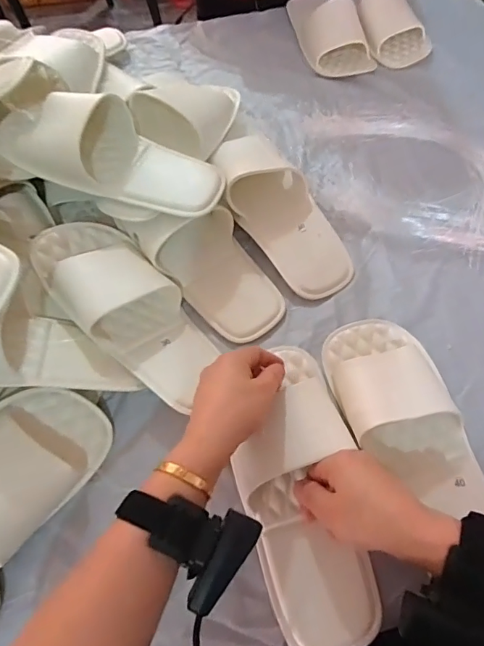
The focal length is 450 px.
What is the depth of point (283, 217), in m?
0.528
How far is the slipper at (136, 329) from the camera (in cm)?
49.5
